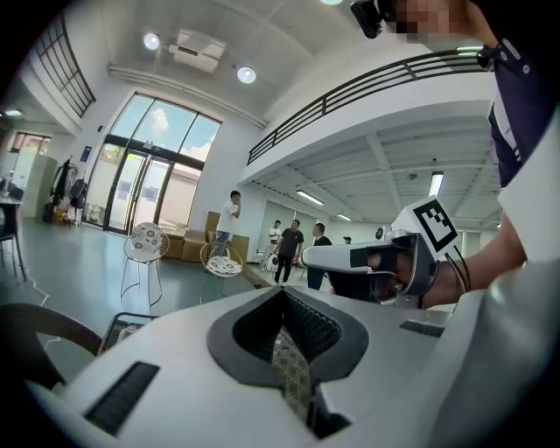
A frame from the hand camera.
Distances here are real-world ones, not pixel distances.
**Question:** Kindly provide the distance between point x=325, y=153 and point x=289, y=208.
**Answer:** 338 centimetres

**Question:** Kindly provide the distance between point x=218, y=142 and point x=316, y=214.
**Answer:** 506 centimetres

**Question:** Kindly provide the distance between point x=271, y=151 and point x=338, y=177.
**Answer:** 164 centimetres

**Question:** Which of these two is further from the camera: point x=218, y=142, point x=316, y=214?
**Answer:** Point x=316, y=214

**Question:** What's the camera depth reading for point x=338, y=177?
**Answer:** 291 centimetres

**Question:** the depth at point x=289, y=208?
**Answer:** 547 centimetres

